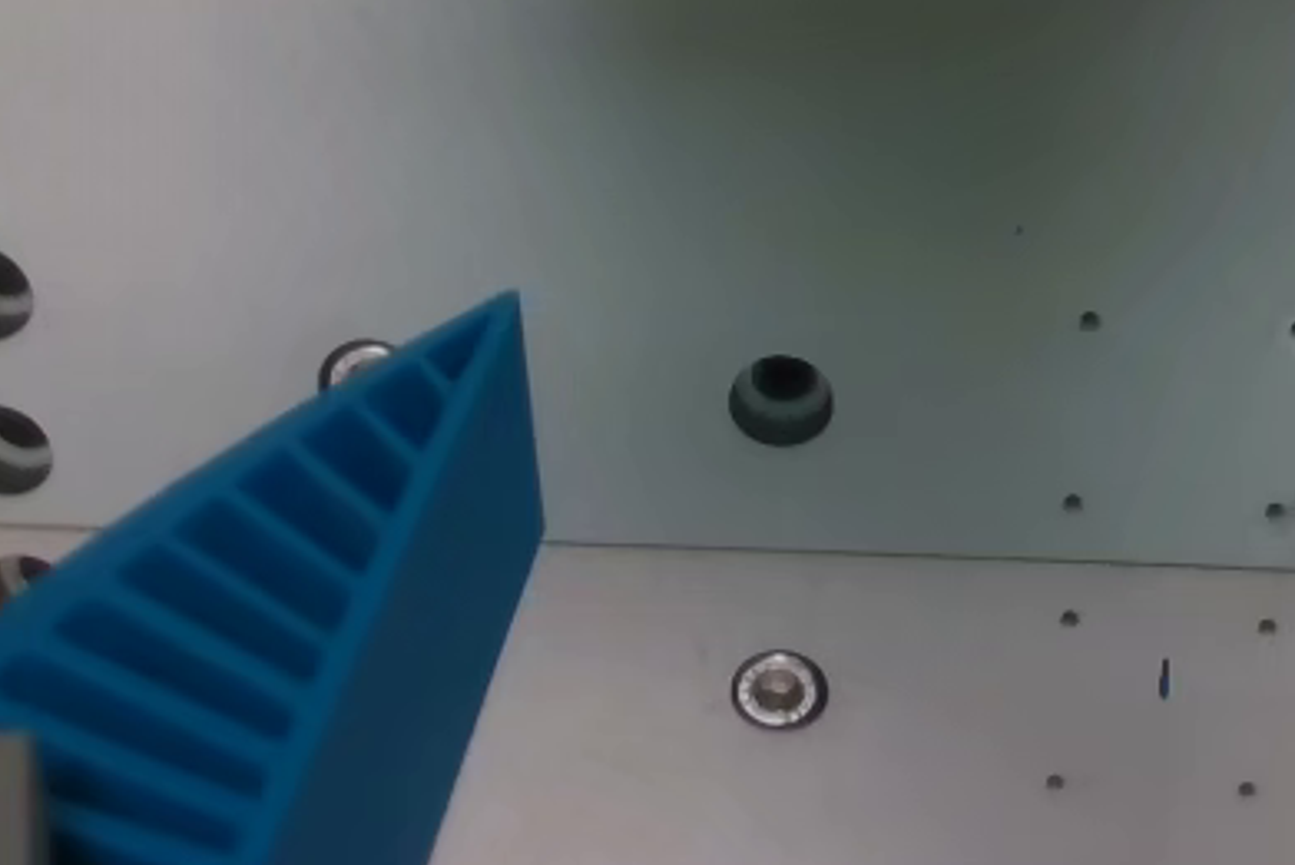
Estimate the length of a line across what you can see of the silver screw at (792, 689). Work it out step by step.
Real size: about 1.5 cm
Edge pixels: (733, 689), (826, 689)
Size in pixels = 826 - 733 = 93 px
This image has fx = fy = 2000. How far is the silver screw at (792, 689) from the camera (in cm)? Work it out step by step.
Distance from the camera = focal length * real size / size in pixels = 2000 * 1.5 / 93 = 32.3 cm
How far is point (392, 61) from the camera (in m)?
0.272
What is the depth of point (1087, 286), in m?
0.289
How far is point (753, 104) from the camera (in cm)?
27.6
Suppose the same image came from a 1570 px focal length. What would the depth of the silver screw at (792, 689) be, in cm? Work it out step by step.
Distance from the camera = focal length * real size / size in pixels = 1570 * 1.5 / 93 = 25.3 cm
